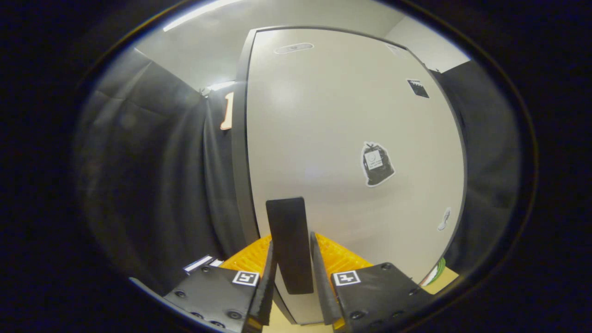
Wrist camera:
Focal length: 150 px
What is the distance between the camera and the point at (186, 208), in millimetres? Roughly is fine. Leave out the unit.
583
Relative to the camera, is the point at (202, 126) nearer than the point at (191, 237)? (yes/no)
No.
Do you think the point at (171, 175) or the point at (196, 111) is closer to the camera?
point at (171, 175)
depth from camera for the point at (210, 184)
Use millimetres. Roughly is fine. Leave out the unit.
720
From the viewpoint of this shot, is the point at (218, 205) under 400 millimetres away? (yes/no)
No.
